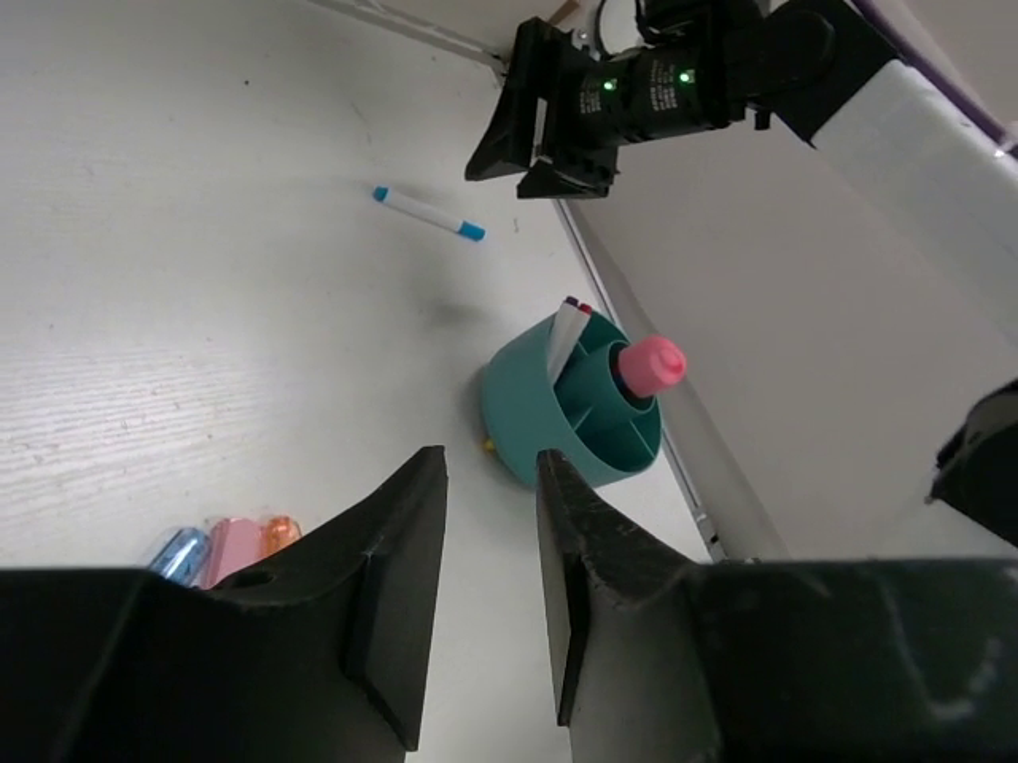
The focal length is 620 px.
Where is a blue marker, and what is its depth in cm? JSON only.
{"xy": [182, 557], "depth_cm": 32.2}
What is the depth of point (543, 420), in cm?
46.8
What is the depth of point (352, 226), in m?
0.510
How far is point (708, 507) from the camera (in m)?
0.780
